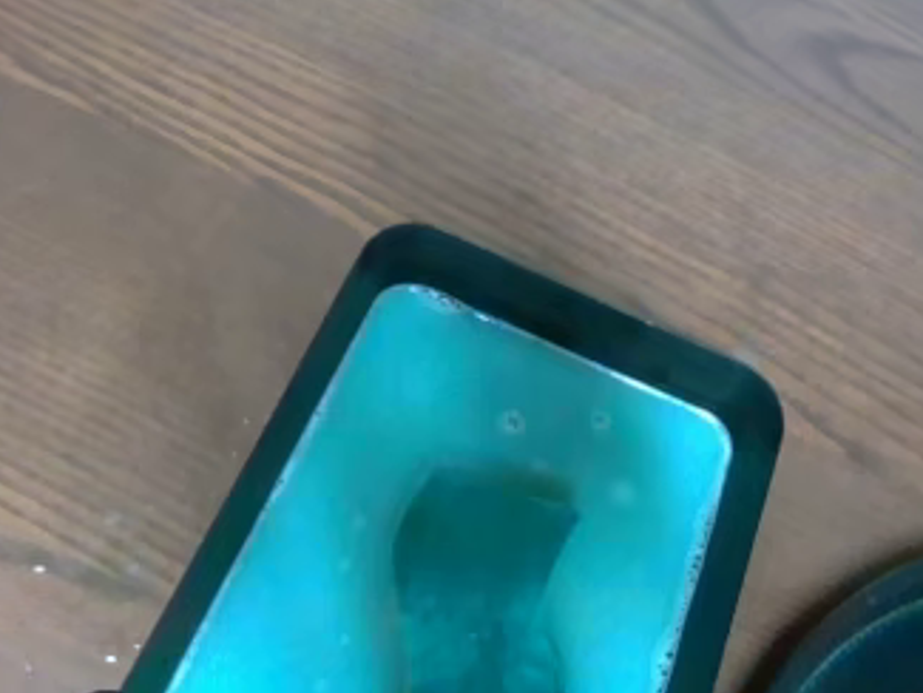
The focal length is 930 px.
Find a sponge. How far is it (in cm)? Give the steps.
Position in the image: (481, 637)
Edge pixels: (401, 636), (552, 641)
Apparent span = √((552 - 401)² + (641 - 636)²) = 151 px
Real span ≈ 5.4 cm
Depth = focal length × real span / apparent span = 930 × 5.4 / 151 = 33.3 cm
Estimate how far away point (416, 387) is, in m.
0.390
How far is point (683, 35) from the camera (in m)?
0.512
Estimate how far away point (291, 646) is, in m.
0.340
